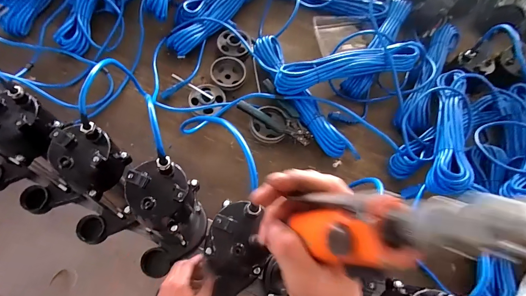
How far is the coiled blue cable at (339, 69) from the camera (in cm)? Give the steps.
Edges: (274, 83), (423, 53)
True size ≈ 36.0 cm
Size in pixels = √((423 - 274)² + (83 - 53)²) = 152 px
Focal length ≈ 290 px
Distance from the camera = focal length × true size / size in pixels = 290 × 36.0 / 152 = 68.7 cm
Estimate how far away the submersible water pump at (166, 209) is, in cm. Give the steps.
Edges: (140, 164), (165, 275)
True size ≈ 18.5 cm
Size in pixels = √((165 - 140)² + (275 - 164)²) = 114 px
Distance from the camera = focal length × true size / size in pixels = 290 × 18.5 / 114 = 47.1 cm
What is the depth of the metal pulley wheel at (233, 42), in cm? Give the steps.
Edges: (216, 43), (251, 43)
True size ≈ 9.2 cm
Size in pixels = 251 - 216 = 35 px
Distance from the camera = focal length × true size / size in pixels = 290 × 9.2 / 35 = 76.2 cm
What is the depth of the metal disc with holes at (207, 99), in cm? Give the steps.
Edges: (187, 99), (226, 99)
True size ≈ 9.1 cm
Size in pixels = 226 - 187 = 39 px
Distance from the camera = focal length × true size / size in pixels = 290 × 9.1 / 39 = 67.7 cm
